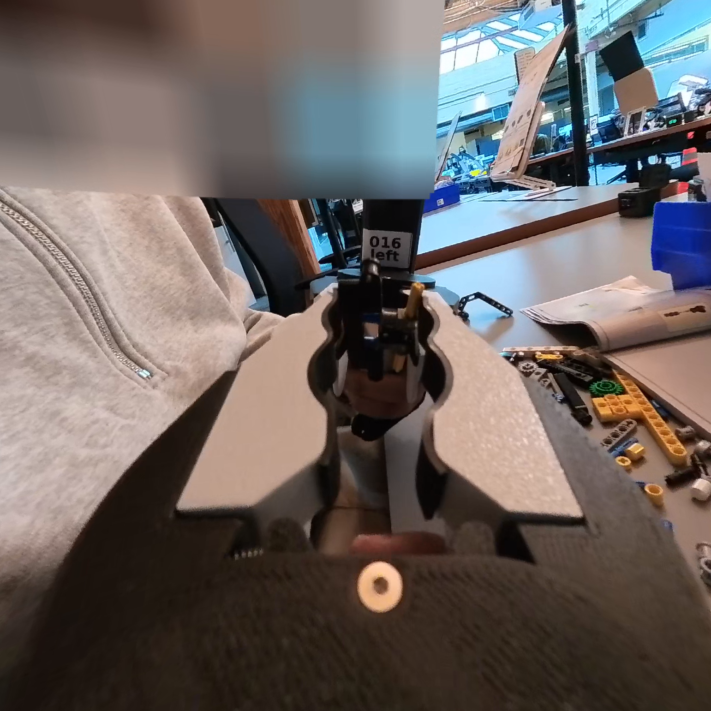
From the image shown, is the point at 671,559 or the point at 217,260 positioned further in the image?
the point at 217,260

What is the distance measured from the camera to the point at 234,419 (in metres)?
0.083

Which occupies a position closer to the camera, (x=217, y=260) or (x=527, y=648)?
(x=527, y=648)

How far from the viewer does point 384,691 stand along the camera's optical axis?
0.044 meters

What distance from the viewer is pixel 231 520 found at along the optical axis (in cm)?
6.6

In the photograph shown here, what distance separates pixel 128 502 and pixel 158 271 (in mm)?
228

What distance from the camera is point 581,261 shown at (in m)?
0.562

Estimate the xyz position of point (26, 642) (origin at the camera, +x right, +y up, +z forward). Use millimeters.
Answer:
(-102, -89, 131)

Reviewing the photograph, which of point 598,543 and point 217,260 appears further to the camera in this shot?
point 217,260

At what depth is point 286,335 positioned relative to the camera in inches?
4.24

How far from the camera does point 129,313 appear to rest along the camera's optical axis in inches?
8.90

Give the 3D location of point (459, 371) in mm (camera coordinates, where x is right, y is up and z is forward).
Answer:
(27, -4, 93)

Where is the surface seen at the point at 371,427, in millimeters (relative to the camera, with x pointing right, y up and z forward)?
(13, -53, 282)

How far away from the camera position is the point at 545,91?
4482mm

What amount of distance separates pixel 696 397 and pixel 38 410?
355 mm

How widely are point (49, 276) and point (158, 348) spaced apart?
0.067m

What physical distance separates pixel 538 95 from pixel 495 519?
148.3 centimetres

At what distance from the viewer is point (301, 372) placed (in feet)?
0.309

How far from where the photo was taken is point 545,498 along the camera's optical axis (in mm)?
65

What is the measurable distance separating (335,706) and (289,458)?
37 mm

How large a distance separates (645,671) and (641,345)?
0.328 m
